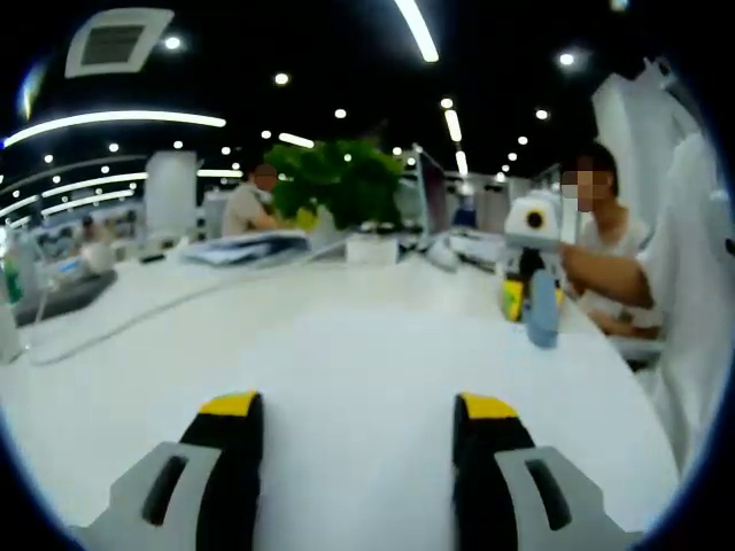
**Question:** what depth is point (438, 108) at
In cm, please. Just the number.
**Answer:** 325.5

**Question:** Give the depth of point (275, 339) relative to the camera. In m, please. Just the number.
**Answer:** 0.185

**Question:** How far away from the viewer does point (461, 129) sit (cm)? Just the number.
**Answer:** 382.4

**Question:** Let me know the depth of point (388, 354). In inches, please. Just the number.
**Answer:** 6.5

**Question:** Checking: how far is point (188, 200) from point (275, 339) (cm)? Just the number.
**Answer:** 535.4

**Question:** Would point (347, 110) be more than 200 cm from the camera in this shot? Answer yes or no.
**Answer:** Yes.

